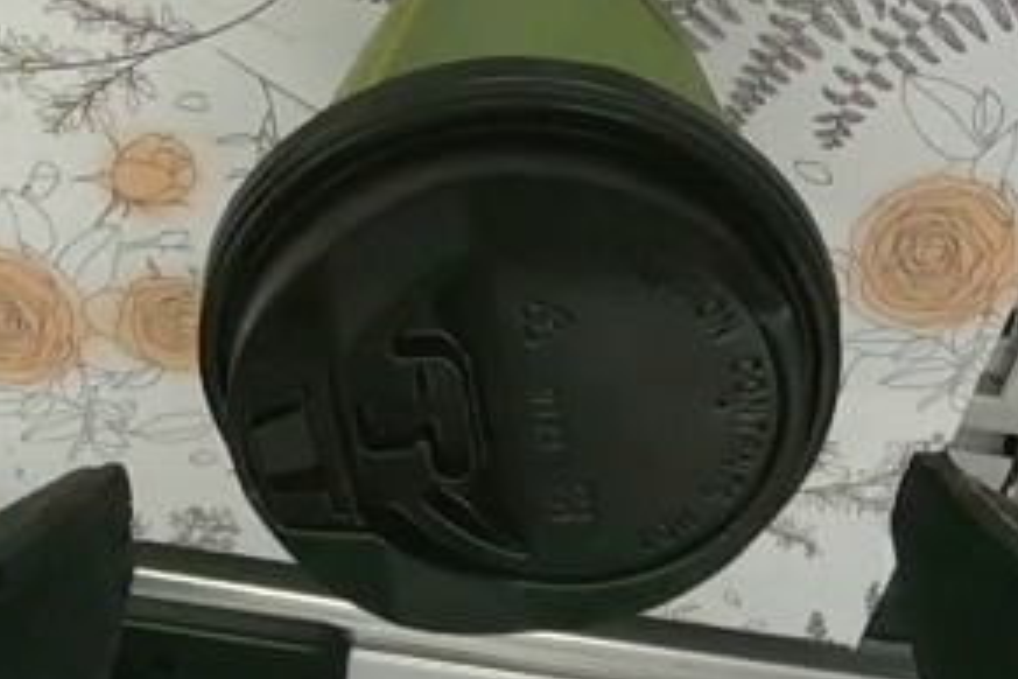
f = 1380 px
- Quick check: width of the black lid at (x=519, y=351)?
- Roughly 8.5 cm.
